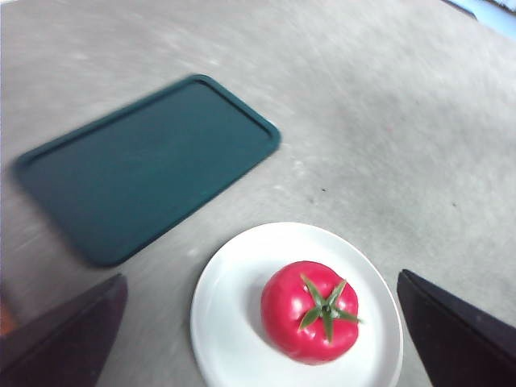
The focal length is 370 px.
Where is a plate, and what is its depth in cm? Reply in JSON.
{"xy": [235, 354], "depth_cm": 30.7}
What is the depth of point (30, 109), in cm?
42.6
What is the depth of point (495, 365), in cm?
7.7
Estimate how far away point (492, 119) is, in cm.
58.0
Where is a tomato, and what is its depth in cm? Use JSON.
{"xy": [309, 304], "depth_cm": 28.5}
